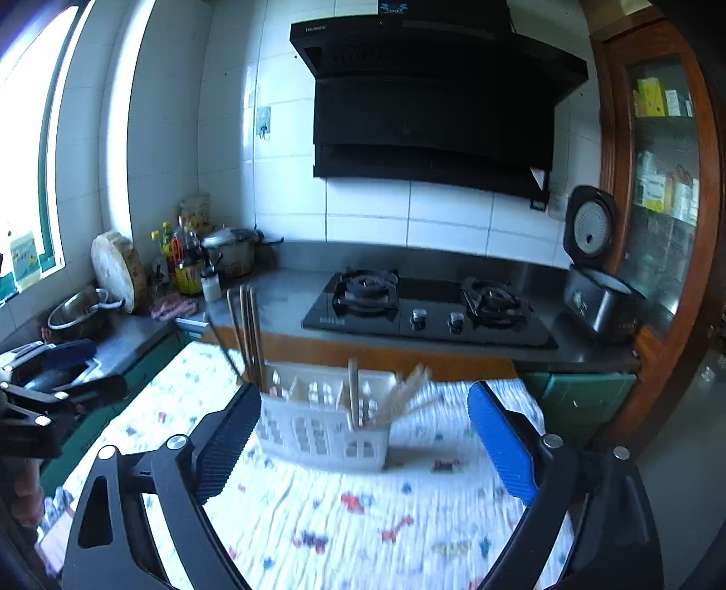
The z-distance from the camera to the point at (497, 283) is 0.935 m.
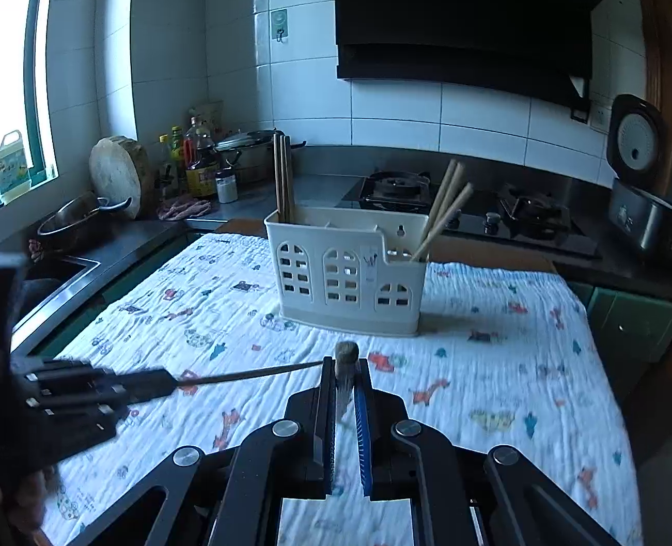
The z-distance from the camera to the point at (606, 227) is 0.792 m.
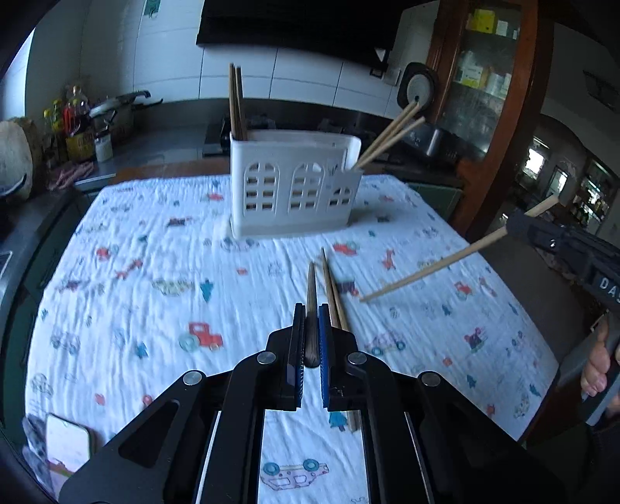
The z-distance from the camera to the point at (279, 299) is 0.265 m.
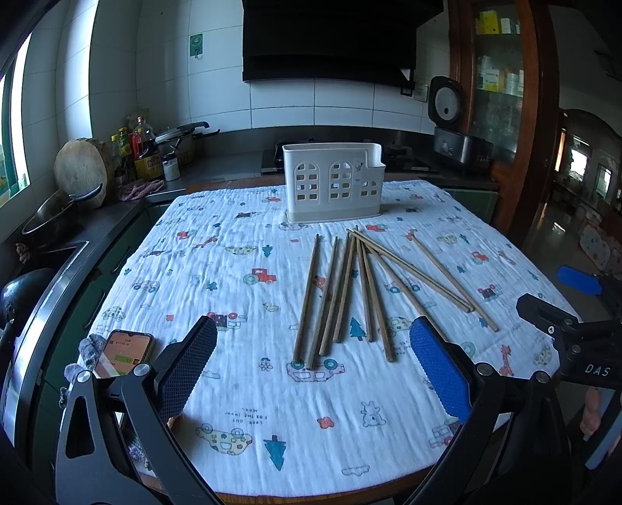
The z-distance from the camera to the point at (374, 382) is 0.198 m.
